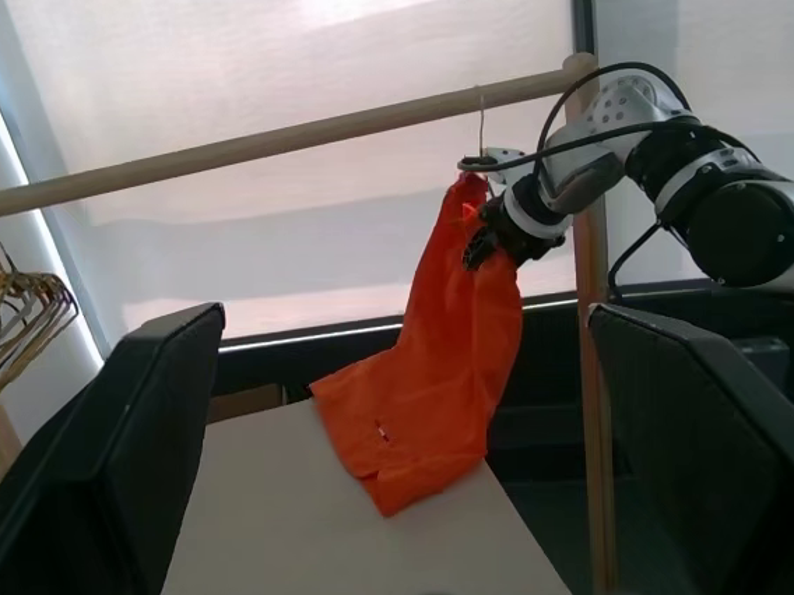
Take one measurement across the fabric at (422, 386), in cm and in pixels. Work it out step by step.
Real span ≈ 26.5 cm
Endpoints: (358, 478), (510, 260)
Span in pixels = √((510 − 358)² + (478 − 260)²) = 266 px
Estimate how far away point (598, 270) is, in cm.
68.2
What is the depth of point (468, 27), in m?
1.012
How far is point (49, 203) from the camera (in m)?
0.667
